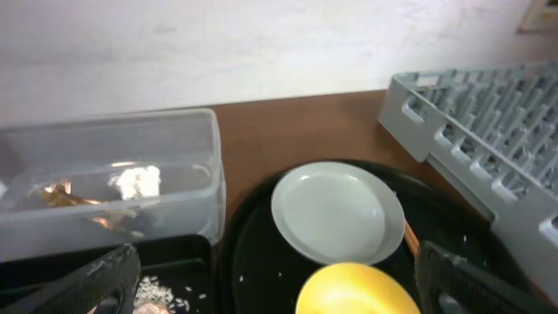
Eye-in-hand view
Q1. how far left or right do the fingers have to go to be in line with the yellow bowl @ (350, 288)
A: left by 77 millimeters B: right by 77 millimeters
A1. B

Q2. What's the approach distance from the fingertips to the yellow bowl?
A: 247 millimeters B: 142 millimeters
A2. B

Q3. How much higher or lower than the tool line is the yellow bowl, as seen by the wrist camera?
A: down by 189 millimeters B: up by 189 millimeters
A3. A

